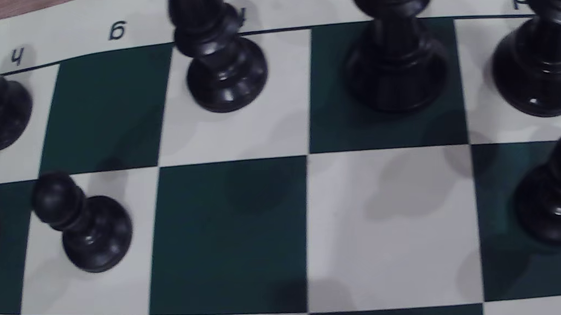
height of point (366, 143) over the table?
0.0 cm.
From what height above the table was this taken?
14.0 cm.
